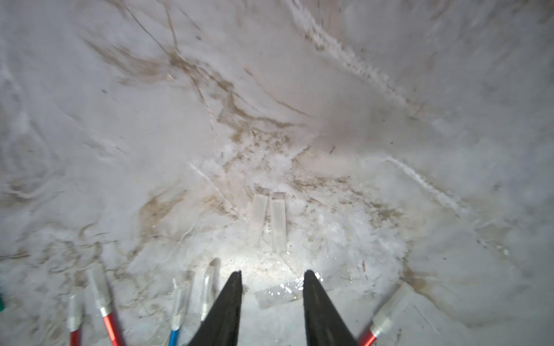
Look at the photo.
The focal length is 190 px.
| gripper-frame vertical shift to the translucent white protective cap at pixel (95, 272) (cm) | 9.2 down |
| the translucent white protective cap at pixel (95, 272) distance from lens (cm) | 20.5 |
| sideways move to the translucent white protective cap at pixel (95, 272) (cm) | 18.9 left |
